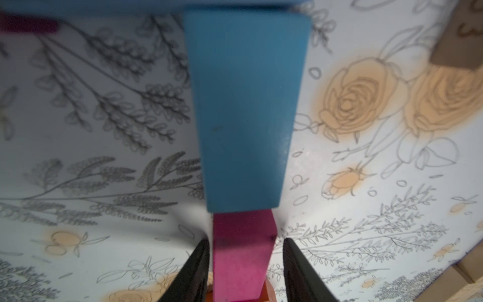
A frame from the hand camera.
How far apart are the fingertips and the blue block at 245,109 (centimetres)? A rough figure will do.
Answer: ~8 centimetres.
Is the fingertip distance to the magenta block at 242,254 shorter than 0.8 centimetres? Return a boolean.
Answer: False
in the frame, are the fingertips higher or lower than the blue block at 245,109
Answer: Lower.
